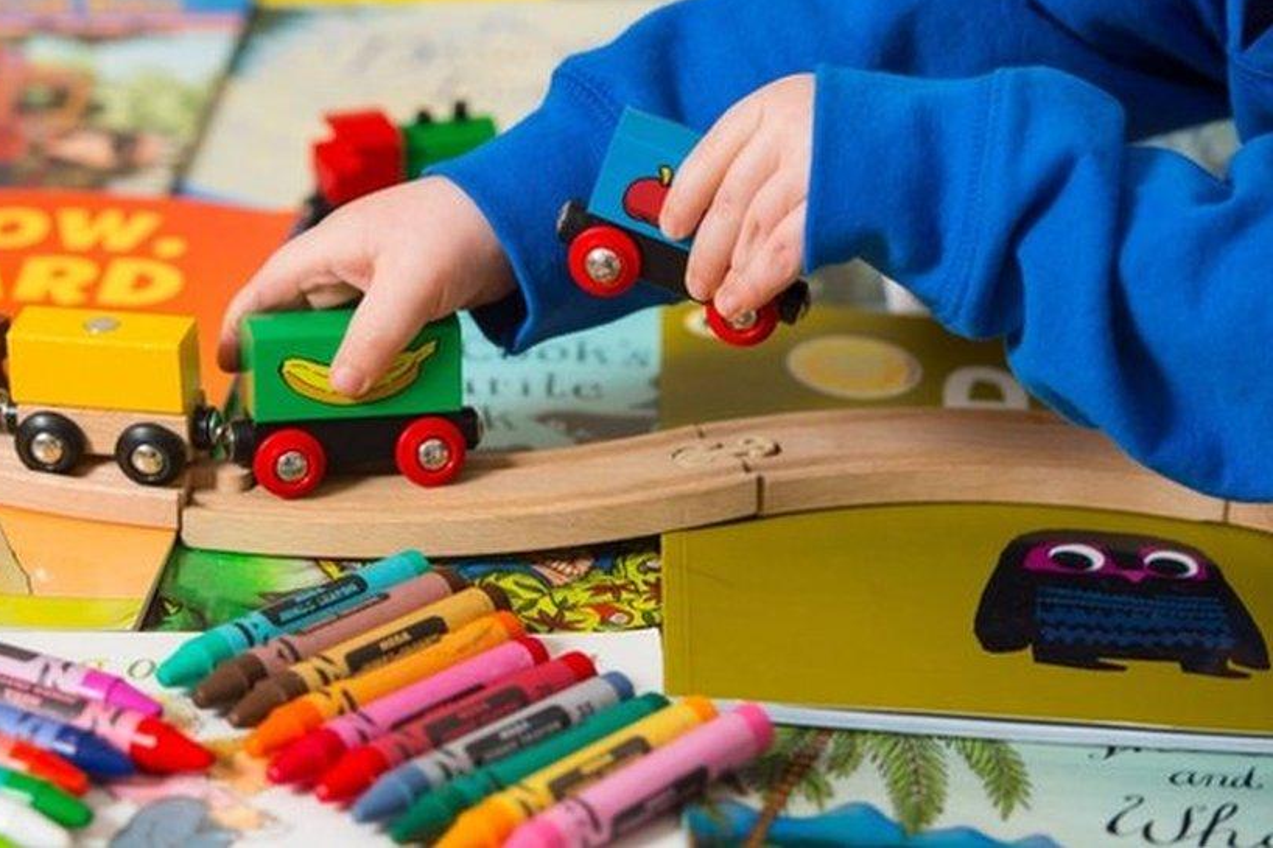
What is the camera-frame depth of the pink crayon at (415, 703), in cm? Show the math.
Opposite edges: (269, 780), (534, 638)
True size across the line of sight ~ 7.6 cm
Size in the image = sqrt((534 - 269)**2 + (780 - 638)**2) = 301 px
Focal length ~ 3900 px
Distance from the camera = focal length * true size / size in the image = 3900 * 7.6 / 301 = 98.5 cm
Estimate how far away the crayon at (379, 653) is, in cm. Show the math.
Opposite edges: (225, 711), (499, 586)
True size across the line of sight ~ 7.8 cm
Size in the image = sqrt((499 - 225)**2 + (711 - 586)**2) = 301 px
Distance from the camera = focal length * true size / size in the image = 3900 * 7.8 / 301 = 101.1 cm
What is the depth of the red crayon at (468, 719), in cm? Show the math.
Opposite edges: (315, 794), (583, 653)
True size across the line of sight ~ 7.6 cm
Size in the image = sqrt((583 - 315)**2 + (794 - 653)**2) = 303 px
Distance from the camera = focal length * true size / size in the image = 3900 * 7.6 / 303 = 97.8 cm
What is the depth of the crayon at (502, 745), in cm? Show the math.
Opposite edges: (351, 815), (623, 674)
True size across the line of sight ~ 7.6 cm
Size in the image = sqrt((623 - 351)**2 + (815 - 674)**2) = 306 px
Distance from the camera = focal length * true size / size in the image = 3900 * 7.6 / 306 = 96.9 cm
